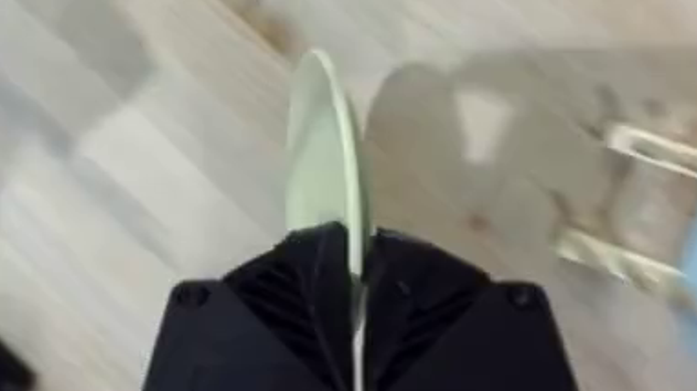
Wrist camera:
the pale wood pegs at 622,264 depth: 38.4 cm
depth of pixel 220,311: 14.8 cm
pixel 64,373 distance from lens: 47.7 cm
